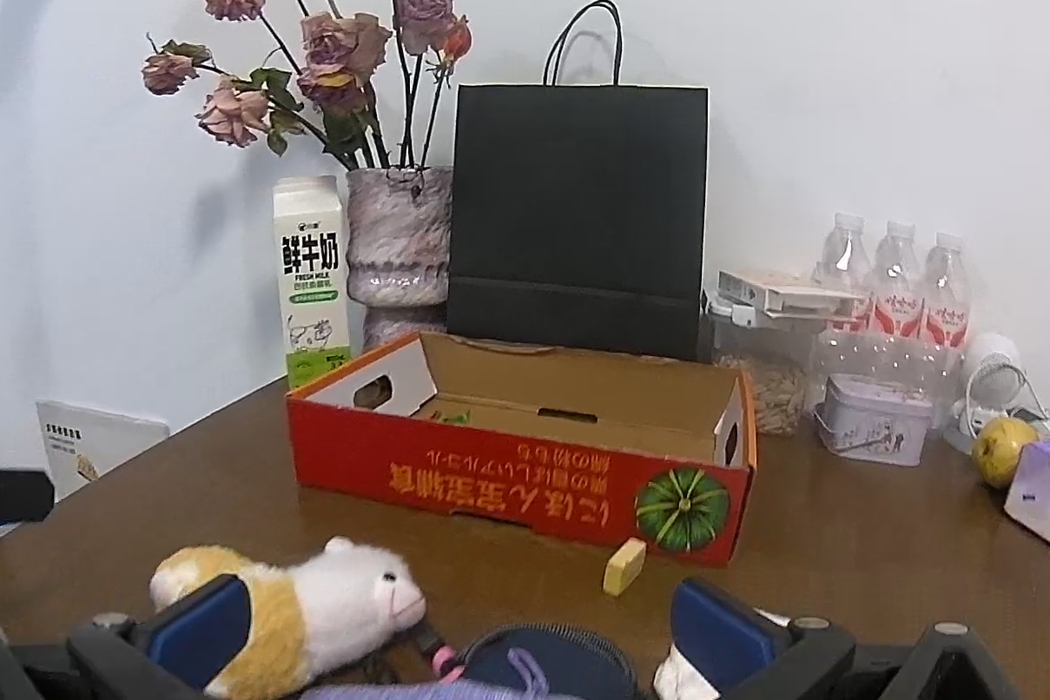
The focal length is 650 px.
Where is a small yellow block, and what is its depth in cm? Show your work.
Position in the image: (624, 565)
Edge pixels: (603, 592), (644, 542)
Apparent size = sqrt((644 - 603)**2 + (592 - 542)**2) = 65 px
Physical size ~ 3.8 cm
Depth = focal length * physical size / apparent size = 650 * 3.8 / 65 = 38.0 cm
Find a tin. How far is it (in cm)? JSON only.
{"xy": [875, 420], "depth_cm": 51.6}
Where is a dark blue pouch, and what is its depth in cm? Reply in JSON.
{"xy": [549, 663], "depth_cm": 24.1}
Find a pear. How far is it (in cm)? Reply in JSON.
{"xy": [1005, 451], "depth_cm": 43.3}
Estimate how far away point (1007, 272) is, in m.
0.519
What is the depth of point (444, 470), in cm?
43.2
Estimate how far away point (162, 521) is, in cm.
43.4
